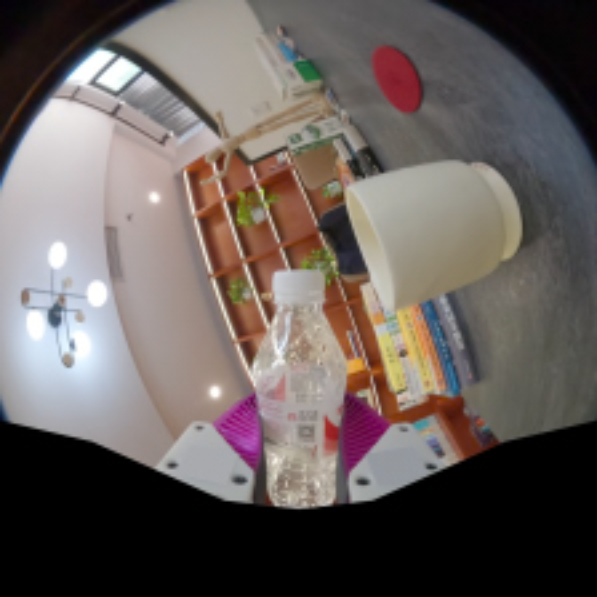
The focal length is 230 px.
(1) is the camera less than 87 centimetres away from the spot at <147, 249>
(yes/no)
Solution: No
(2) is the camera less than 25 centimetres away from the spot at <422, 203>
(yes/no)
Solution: Yes
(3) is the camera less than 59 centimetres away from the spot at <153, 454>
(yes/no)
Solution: No
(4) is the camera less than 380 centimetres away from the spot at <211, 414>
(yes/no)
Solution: Yes
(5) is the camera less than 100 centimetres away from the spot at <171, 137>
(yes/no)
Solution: No
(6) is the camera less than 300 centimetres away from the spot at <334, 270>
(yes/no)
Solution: Yes
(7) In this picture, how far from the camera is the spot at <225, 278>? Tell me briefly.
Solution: Looks like 265 centimetres.
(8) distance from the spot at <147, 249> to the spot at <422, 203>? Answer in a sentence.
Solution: It comes to 234 centimetres.
